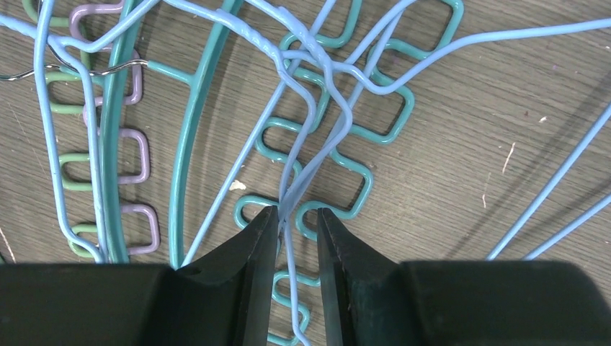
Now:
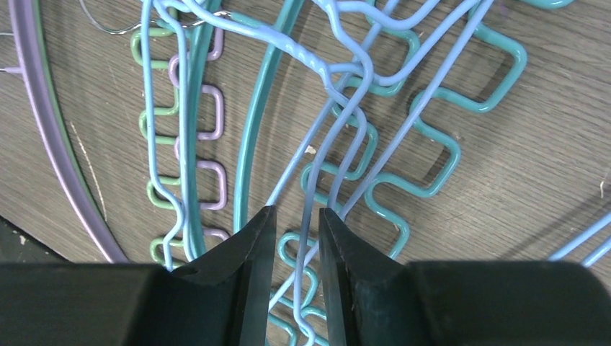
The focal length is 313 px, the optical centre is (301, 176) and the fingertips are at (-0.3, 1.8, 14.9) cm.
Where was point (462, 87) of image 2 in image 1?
[370, 123]
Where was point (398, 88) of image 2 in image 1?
[315, 126]
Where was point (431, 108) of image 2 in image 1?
[345, 141]
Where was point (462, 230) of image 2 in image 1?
[383, 246]
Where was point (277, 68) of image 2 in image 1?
[202, 111]
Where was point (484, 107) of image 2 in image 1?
[388, 138]
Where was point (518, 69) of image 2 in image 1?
[409, 107]
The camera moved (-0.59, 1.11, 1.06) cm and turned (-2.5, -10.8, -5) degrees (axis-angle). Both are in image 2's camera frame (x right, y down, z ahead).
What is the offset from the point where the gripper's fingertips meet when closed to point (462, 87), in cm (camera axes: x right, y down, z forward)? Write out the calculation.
Same point in image 1: (370, 123)
Lens distortion: small
Corrected for the turn = (370, 123) rotated by (2.5, 10.8, 5) degrees = (442, 114)
Shift in y = 114 − 87 = 27 px
Pixels from centre = 114 − 176 = -62 px
Depth = (focal length × move down − pixels from centre × move ahead) ÷ shift = (313 × 1.11 − (-62) × 1.06) ÷ 27 = (347.43 − (-65.72)) ÷ 27 = 413.15 ÷ 27 = 15.3 cm
Right of the camera = (x − centre x) × depth ÷ focal length = (462 − 301) × 15.3 ÷ 313 = 7.9 cm
Down from the camera = (y − centre y) × depth ÷ focal length = (87 − 176) × 15.3 ÷ 313 = -4.4 cm
Offset = (right, down, depth) − fingertips = (7.9, -4.4, 15.3) − (-0.3, 1.8, 14.9) = (8.2, -6.2, 0.4) cm
Between the fingers? no
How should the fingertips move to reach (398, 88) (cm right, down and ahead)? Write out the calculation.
Same point in image 1: (315, 126)
Lens distortion: small
Corrected for the turn = (315, 126) rotated by (2.5, 10.8, 5) degrees = (381, 114)
Shift in y = 114 − 88 = 26 px
Pixels from centre = 114 − 176 = -62 px
Depth = (focal length × move down − pixels from centre × move ahead) ÷ shift = (313 × 1.11 − (-62) × 1.06) ÷ 26 = (347.43 − (-65.72)) ÷ 26 = 413.15 ÷ 26 = 15.9 cm
Right of the camera = (x − centre x) × depth ÷ focal length = (398 − 301) × 15.9 ÷ 313 = 4.9 cm
Down from the camera = (y − centre y) × depth ÷ focal length = (88 − 176) × 15.9 ÷ 313 = -4.5 cm
Offset = (right, down, depth) − fingertips = (4.9, -4.5, 15.9) − (-0.3, 1.8, 14.9) = (5.2, -6.3, 1.0) cm
Between the fingers? no
